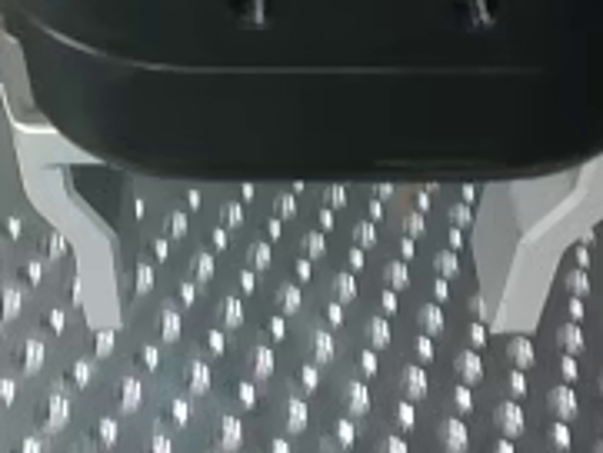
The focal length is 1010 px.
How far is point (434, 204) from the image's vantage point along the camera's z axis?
354 mm

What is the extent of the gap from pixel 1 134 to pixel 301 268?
10.9 cm

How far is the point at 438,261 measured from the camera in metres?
0.332

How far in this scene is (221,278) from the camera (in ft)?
0.996

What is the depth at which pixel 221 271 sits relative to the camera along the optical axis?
30.5 centimetres

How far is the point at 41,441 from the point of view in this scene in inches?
9.69

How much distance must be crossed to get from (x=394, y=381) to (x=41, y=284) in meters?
0.104

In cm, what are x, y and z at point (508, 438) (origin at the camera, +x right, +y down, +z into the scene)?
(5.7, 5.8, 28.2)

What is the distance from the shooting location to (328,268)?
0.318 meters

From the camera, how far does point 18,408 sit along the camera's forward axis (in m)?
0.252

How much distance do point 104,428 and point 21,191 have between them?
0.303 ft

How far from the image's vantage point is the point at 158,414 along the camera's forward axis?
0.260 metres

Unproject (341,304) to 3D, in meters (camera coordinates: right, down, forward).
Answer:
(0.012, 0.024, 0.306)

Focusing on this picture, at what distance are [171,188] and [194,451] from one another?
0.337 ft

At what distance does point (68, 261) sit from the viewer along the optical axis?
0.294 m

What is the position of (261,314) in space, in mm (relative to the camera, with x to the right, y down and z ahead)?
(-12, 26, 296)
